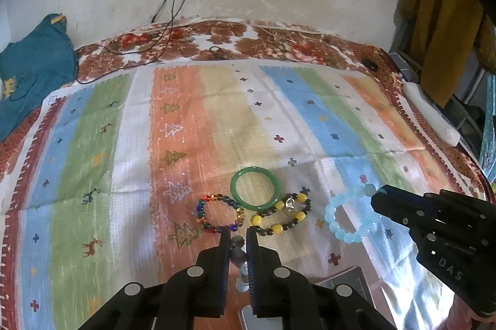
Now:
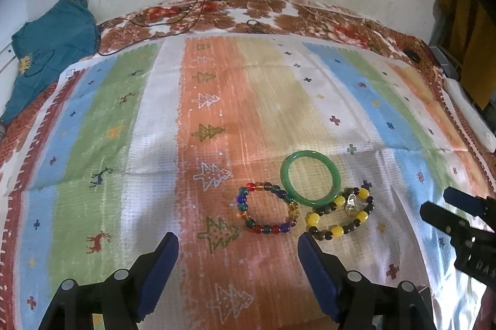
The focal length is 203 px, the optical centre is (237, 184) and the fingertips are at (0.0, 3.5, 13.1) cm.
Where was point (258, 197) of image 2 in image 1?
[212, 206]
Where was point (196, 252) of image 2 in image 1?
[168, 249]
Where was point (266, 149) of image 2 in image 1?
[219, 167]
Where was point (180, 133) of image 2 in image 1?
[151, 159]
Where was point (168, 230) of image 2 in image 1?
[146, 234]
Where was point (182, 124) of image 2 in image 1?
[153, 151]
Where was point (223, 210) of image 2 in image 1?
[187, 217]
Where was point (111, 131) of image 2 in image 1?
[96, 158]
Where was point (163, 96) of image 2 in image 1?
[136, 126]
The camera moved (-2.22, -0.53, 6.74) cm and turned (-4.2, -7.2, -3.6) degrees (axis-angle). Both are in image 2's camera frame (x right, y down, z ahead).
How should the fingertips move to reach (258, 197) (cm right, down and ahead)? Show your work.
In image 1: (212, 206)
Lens distortion: small
With the camera's turn undone = (212, 206) rotated by (4.2, 7.2, 3.6) degrees = (237, 190)
Parallax in x = 237 - 258 = -21 px
Pixels from centre = 237 - 237 = 0 px
Depth = (focal length * move right - pixels from centre * move ahead) / parallax = (203 * (-2.22) - 0 * 6.74) / (-21) = (-450.66 - 0) / (-21) = -450.66 / (-21) = 21.5 cm
Right of the camera = (x - centre x) * depth / focal length = (258 - 237) * 21.5 / 203 = 2.2 cm
Down from the camera = (y - centre y) * depth / focal length = (197 - 184) * 21.5 / 203 = 1.4 cm
Offset = (right, down, depth) - fingertips = (2.2, 1.4, 21.5) - (0.0, 3.5, 13.1) = (2.2, -2.1, 8.4) cm
Between the fingers? no
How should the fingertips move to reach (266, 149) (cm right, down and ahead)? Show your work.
In image 1: (219, 167)
Lens distortion: small
With the camera's turn undone = (219, 167) rotated by (4.2, 7.2, 3.6) degrees = (246, 152)
Parallax in x = 246 - 266 = -20 px
Pixels from centre = 246 - 237 = 9 px
Depth = (focal length * move right - pixels from centre * move ahead) / parallax = (203 * (-2.22) - 9 * 6.74) / (-20) = (-450.66 - 60.66) / (-20) = -511.32 / (-20) = 25.6 cm
Right of the camera: about 3.7 cm
Down from the camera: about -4.6 cm
Offset = (right, down, depth) - fingertips = (3.7, -4.6, 25.6) - (0.0, 3.5, 13.1) = (3.7, -8.1, 12.5) cm
Between the fingers? no
